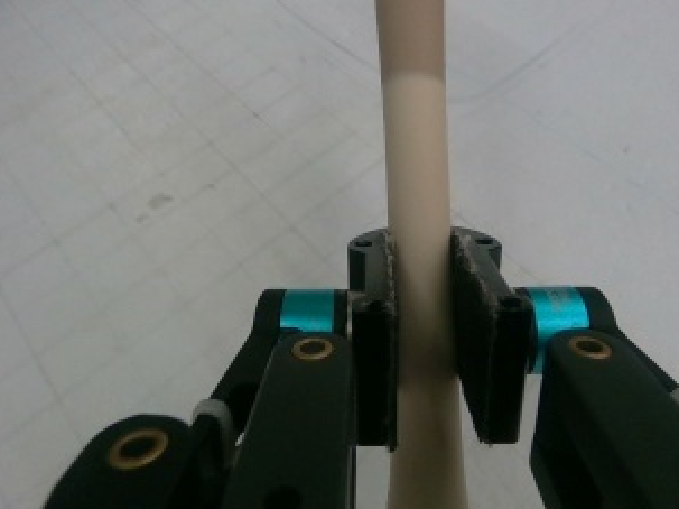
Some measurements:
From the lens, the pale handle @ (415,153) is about 10 centimetres away.
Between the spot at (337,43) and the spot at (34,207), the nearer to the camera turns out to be the spot at (34,207).
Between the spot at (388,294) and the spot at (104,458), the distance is 4 centimetres.
